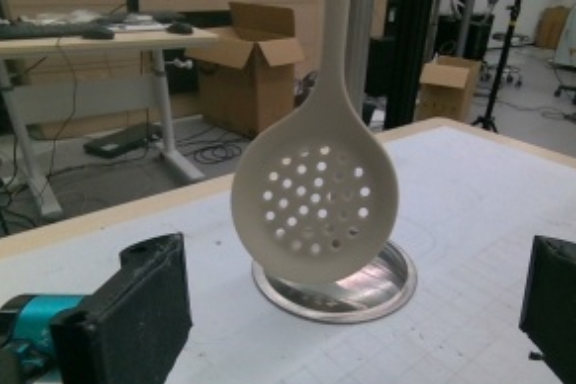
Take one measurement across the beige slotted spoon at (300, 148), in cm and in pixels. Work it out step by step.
Actual size ≈ 8.3 cm
Edges: (239, 165), (367, 130)
Size in the image = √((367 - 239)² + (165 - 130)²) = 133 px
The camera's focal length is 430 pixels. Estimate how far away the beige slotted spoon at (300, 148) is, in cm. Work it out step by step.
Depth = focal length · actual size / size in the image = 430 · 8.3 / 133 = 26.8 cm
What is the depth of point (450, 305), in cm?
36.0
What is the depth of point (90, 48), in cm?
134.4
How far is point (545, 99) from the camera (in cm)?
368.1
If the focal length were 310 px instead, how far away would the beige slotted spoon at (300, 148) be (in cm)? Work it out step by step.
Depth = focal length · actual size / size in the image = 310 · 8.3 / 133 = 19.3 cm
